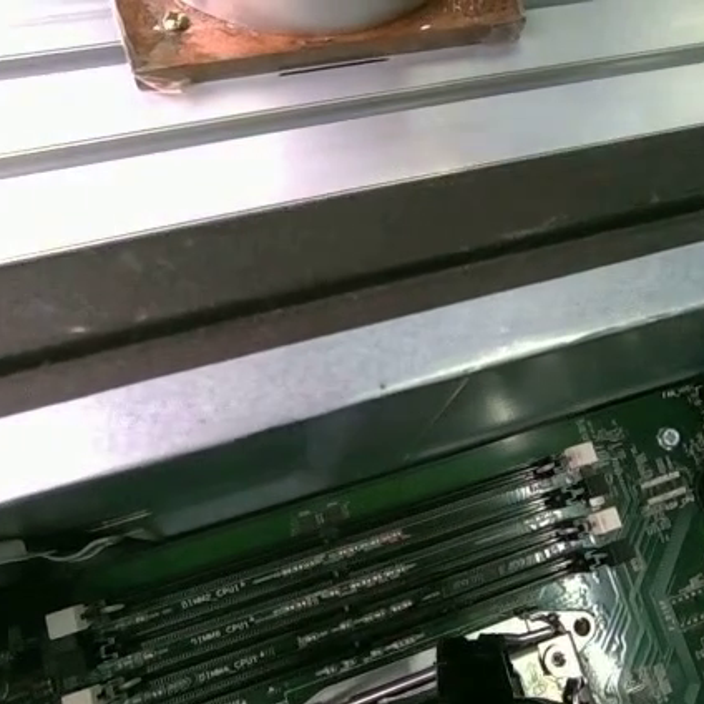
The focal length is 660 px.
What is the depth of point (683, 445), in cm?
22.7
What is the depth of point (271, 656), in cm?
18.8
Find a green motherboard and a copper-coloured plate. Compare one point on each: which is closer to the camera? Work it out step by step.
Green motherboard: pixel (638, 513), depth ~ 21.8 cm
Copper-coloured plate: pixel (176, 45), depth ~ 24.3 cm
Comparison: 21.8 < 24.3
Closer to the camera: green motherboard
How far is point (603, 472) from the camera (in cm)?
22.0
